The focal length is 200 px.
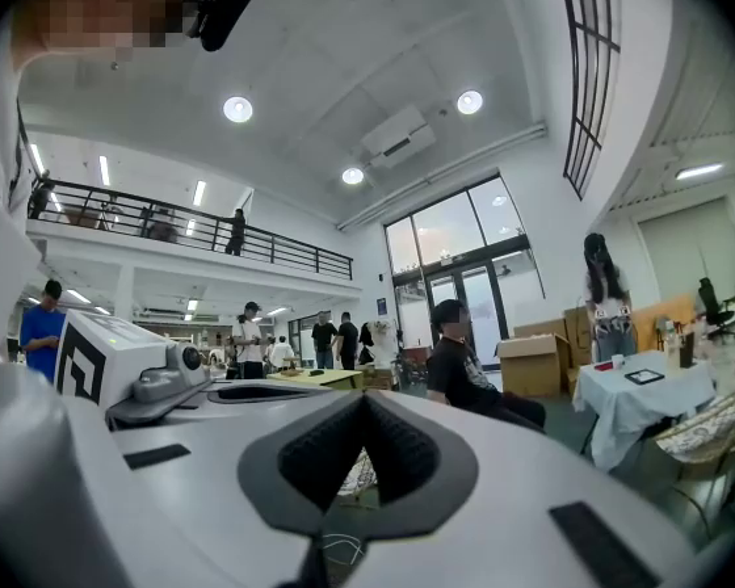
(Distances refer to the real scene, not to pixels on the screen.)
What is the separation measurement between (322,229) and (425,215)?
300.4 cm

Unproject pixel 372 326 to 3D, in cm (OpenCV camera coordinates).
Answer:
(12.2, 84.6, 515.2)

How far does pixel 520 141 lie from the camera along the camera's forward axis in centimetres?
313.7

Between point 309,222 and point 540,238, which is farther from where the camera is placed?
point 309,222

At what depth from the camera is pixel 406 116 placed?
3.171 meters

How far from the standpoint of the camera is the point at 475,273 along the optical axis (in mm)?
4196

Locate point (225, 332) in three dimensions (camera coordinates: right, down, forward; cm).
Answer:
(-258.7, 71.0, 311.3)

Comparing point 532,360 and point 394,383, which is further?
point 394,383

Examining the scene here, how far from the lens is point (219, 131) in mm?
2942

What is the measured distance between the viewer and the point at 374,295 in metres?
5.549

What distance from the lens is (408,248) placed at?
17.473ft

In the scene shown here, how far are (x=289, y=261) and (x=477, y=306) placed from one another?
14.634ft

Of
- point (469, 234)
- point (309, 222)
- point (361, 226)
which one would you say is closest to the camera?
point (469, 234)

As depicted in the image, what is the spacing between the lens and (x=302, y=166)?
4543 mm

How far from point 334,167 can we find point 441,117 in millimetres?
2920

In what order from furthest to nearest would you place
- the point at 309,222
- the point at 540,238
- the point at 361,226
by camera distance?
the point at 361,226
the point at 309,222
the point at 540,238

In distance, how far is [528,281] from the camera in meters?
3.429

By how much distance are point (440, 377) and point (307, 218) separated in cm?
544.4

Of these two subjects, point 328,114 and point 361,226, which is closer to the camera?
point 328,114

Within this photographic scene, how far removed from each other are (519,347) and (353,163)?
536.9cm

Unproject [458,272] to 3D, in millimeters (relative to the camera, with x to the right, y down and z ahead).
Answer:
(2150, -508, 4430)

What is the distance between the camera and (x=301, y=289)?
4.428m

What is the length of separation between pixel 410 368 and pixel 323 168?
546.3 cm
